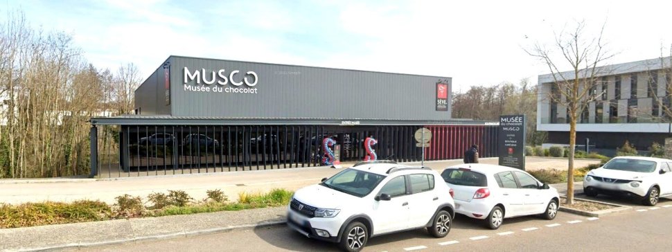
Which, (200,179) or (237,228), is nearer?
(237,228)

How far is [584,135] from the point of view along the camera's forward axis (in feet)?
165

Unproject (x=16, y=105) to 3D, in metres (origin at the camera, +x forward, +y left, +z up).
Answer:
(18.27, 13.79, 0.88)

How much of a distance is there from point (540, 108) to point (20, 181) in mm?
55478

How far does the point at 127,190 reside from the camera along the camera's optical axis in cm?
1420

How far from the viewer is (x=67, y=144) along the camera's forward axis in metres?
20.6

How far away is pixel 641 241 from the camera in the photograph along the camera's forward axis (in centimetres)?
847

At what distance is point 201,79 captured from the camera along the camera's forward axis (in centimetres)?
2178

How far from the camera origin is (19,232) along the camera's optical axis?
752cm

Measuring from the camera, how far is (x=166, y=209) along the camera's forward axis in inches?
380

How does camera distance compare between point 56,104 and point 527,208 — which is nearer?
point 527,208

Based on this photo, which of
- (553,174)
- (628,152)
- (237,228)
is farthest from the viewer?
(628,152)

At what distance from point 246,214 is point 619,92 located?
164ft

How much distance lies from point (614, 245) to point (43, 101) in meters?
21.4

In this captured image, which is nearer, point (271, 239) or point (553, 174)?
point (271, 239)

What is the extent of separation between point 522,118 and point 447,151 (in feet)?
42.6

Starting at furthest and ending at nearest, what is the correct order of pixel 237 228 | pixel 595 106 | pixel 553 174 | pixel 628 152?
pixel 595 106 > pixel 628 152 > pixel 553 174 > pixel 237 228

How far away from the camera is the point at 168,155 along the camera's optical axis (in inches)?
801

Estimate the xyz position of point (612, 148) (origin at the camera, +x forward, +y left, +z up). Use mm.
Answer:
(47406, -30969, -2526)

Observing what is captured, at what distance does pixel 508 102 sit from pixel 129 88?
52979 millimetres

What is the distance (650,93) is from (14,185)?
52.0m

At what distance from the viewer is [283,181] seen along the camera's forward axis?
17.2 metres

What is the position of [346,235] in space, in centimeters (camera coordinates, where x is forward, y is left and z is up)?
(698, -18, -181)
